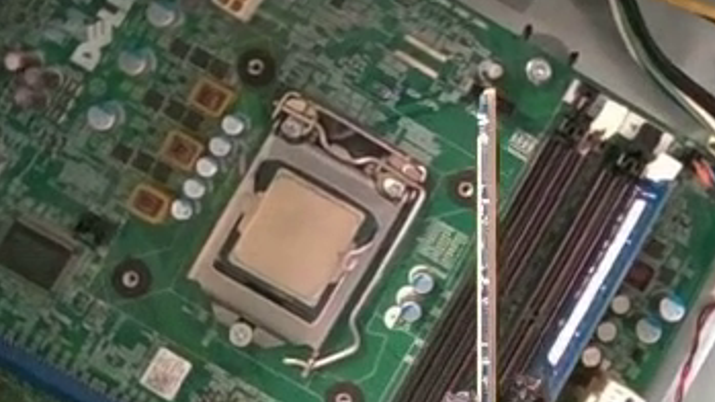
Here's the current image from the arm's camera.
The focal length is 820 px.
Q1. How far does the camera sit from the green motherboard at (193, 224), in mm? Roughly is fine. Number only.
A1. 249

Q2. Tell me the width of the CPU socket at (316, 218) in the real world. Answer in mm. Roughly is fine. Number only.
A2. 50

Q3. dist the green motherboard at (193, 224) to the CPU socket at (316, 218), in mm? Roughly is fine. Number only.
A3. 39

Q4. Tell me how far into the scene the CPU socket at (316, 218) sits, measured from the camera. Answer in mm. Roughly is fine. Number only.
A4. 246

